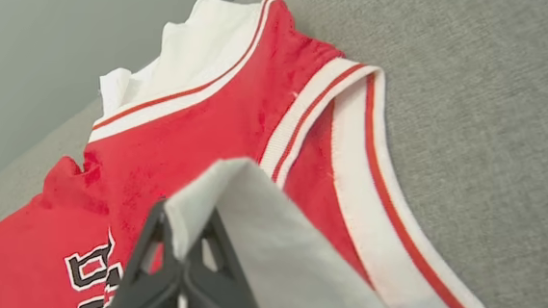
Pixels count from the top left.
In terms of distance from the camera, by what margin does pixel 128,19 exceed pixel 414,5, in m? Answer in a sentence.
My estimate is 0.382 meters.
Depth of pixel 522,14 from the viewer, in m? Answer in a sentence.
That's 0.197 meters.
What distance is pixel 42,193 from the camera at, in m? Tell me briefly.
Roughly 0.322 meters.
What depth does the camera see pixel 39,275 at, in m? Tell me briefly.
Roughly 0.279 meters from the viewpoint.
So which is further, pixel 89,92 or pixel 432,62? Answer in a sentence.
It would be pixel 89,92.
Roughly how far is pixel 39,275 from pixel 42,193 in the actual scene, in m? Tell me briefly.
Close to 0.068 meters.
